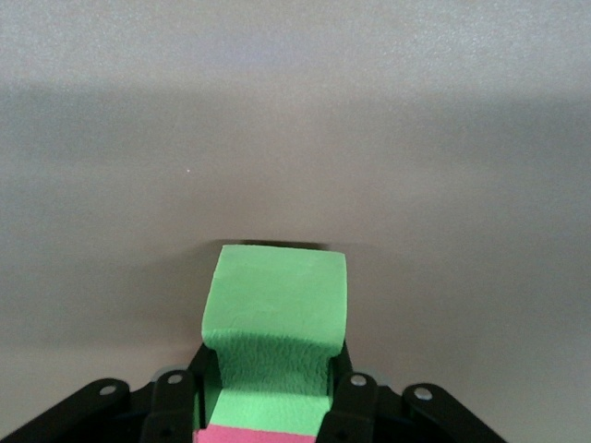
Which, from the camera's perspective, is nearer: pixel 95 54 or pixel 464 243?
pixel 95 54

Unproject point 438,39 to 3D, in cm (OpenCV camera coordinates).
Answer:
(6.0, -8.1, 15.3)

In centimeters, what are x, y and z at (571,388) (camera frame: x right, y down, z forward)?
(18.3, 10.9, 23.8)

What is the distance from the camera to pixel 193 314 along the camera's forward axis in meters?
0.205

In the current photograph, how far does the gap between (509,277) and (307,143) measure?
139 mm

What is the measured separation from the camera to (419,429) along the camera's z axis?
0.101m

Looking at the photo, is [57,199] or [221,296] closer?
[221,296]

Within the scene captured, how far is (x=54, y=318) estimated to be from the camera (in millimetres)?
204

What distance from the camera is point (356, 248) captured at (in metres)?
0.192

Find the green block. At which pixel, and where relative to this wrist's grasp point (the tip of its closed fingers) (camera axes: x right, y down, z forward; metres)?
(274, 323), offset (0.002, -0.026, -0.032)

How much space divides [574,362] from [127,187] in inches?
11.35

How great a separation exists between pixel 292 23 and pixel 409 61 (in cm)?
5.4

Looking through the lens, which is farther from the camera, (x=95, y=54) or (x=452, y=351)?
(x=452, y=351)

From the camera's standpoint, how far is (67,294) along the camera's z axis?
0.648 feet

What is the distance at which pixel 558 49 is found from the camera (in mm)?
156

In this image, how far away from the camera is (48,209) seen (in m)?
0.178

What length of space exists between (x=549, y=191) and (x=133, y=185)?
8.29 inches

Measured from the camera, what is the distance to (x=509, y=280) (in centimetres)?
20.3
